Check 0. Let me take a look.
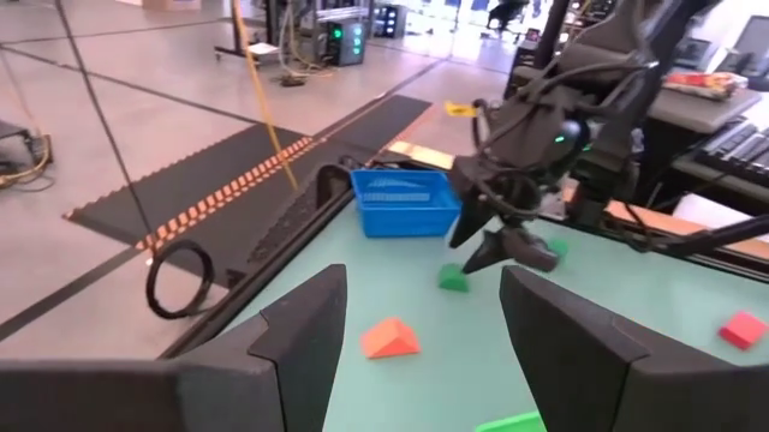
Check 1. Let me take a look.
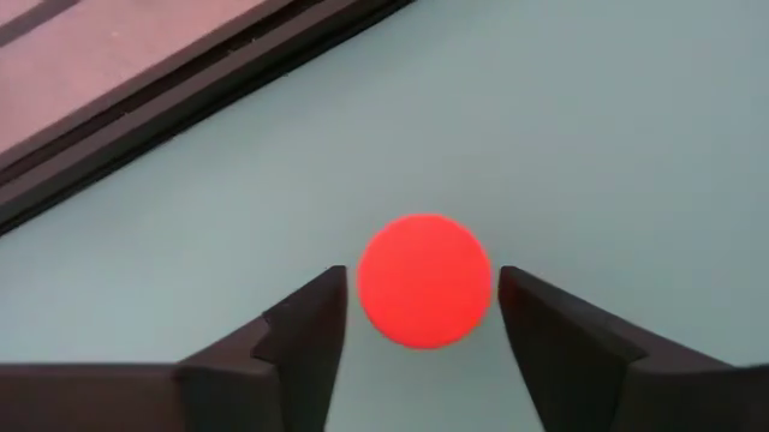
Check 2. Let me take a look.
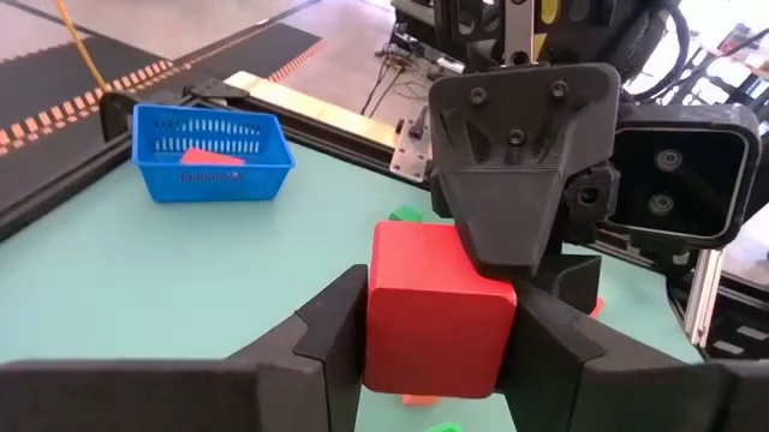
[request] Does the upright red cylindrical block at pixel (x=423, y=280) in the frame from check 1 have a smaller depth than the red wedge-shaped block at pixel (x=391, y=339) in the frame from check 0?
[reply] Yes
